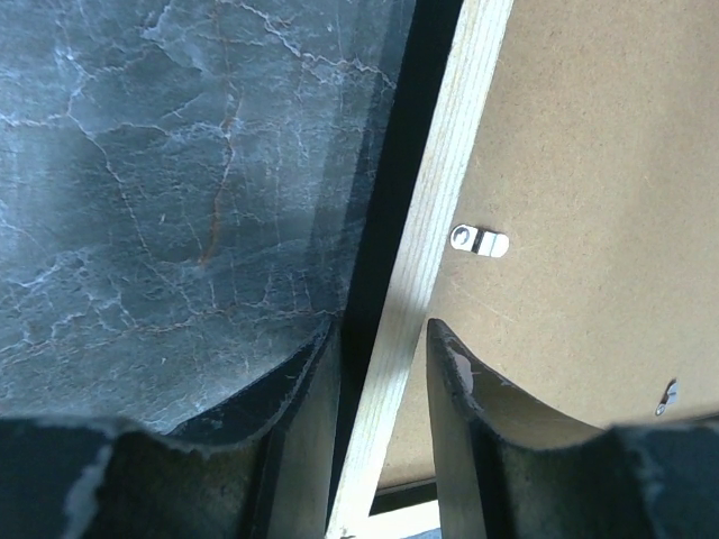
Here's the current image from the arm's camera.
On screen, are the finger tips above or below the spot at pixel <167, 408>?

above

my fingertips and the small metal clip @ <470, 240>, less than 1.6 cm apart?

no

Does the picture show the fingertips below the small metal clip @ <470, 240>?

yes

